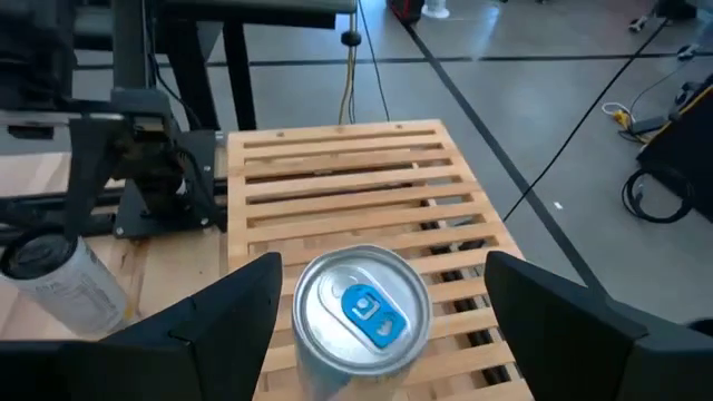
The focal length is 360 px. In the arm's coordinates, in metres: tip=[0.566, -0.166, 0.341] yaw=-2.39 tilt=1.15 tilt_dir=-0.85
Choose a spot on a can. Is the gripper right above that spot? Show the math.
Can: at (362, 312)
Going straight down, the gripper lands at: (377, 311)
Error right in the picture: about -0.005 m
Error up in the picture: about -0.001 m
Picture right, in the arm's axes = (cos(yaw), sin(yaw)) = (cos(-2.39), sin(-2.39)) = (-0.731, -0.683)
Picture up, in the arm's axes = (-sin(yaw), cos(yaw)) = (0.683, -0.731)
Move = error right * picture right + error up * picture up = -0.005 * (-0.731, -0.683) + (-0.001) * (0.683, -0.731) = (0.003, 0.004) m
New position = tip + move = (0.566, -0.166) + (0.003, 0.004) = (0.569, -0.162) m
Distance to move = sqrt(0.003^2 + 0.004^2) = 0.005 m
Lined up (within 0.02 m)? 0.005 < 0.02, so yes
